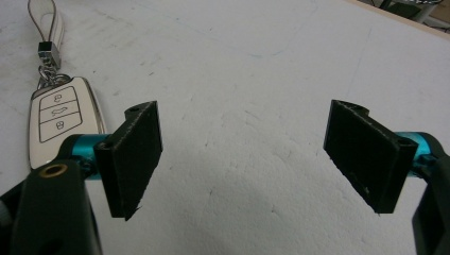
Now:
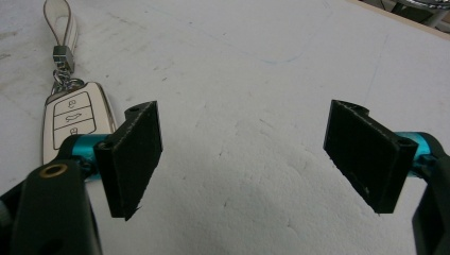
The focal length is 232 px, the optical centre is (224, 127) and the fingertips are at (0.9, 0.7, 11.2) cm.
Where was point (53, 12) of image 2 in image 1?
[38, 9]
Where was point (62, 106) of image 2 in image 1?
[47, 101]
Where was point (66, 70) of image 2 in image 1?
[52, 66]
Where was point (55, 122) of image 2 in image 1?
[41, 116]
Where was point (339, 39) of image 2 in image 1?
[324, 33]
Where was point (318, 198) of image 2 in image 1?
[302, 184]
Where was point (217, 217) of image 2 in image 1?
[202, 204]
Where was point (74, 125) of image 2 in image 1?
[60, 119]
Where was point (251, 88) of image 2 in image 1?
[236, 81]
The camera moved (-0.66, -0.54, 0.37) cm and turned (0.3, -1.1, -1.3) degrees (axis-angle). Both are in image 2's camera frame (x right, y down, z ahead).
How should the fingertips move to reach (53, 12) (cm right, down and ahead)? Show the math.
Same point in image 1: (38, 9)
Lens distortion: small
Corrected for the turn = (38, 9) rotated by (-0.3, 1.1, 1.3) degrees = (48, 8)
Disparity in x = 48 - 53 = -5 px, too small to triangulate
Depth ≈ 21.1 cm
Right of the camera ≈ -15.8 cm
Down from the camera ≈ -10.6 cm
Offset = (right, down, depth) - fingertips = (-15.8, -10.6, 21.1) - (0.9, 0.7, 11.2) = (-16.7, -11.3, 9.9) cm
Would closing now pinch that exact spot? no
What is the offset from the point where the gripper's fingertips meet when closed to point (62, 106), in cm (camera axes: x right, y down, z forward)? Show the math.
Same point in image 1: (47, 101)
Lens distortion: small
Corrected for the turn = (47, 101) rotated by (-0.3, 1.1, 1.3) degrees = (55, 99)
Disparity in x = 55 - 62 = -7 px, too small to triangulate
Depth ≈ 13.9 cm
Right of the camera ≈ -9.9 cm
Down from the camera ≈ -1.2 cm
Offset = (right, down, depth) - fingertips = (-9.9, -1.2, 13.9) - (0.9, 0.7, 11.2) = (-10.8, -1.9, 2.7) cm
Would closing now pinch that exact spot? no
